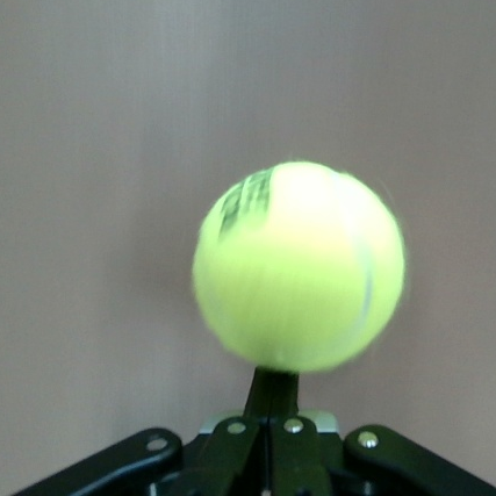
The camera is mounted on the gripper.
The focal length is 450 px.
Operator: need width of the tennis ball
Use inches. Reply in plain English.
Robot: That'd be about 2.6 inches.
